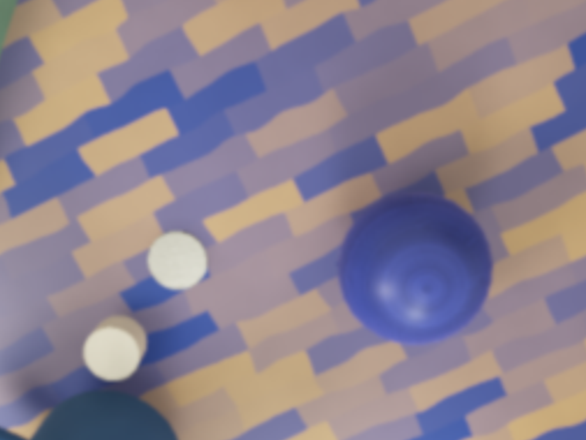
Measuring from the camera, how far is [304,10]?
29.3 centimetres

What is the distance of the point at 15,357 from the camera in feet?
1.043

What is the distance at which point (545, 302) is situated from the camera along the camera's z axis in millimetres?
314

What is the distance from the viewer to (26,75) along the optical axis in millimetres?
297

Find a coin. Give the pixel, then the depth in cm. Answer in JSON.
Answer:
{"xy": [177, 260], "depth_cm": 30.8}

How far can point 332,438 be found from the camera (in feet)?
1.067

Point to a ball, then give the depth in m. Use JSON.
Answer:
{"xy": [415, 267], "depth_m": 0.254}

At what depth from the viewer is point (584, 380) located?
32.1 cm

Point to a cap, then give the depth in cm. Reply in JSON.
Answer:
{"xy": [114, 348], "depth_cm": 30.0}

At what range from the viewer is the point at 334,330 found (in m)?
0.316
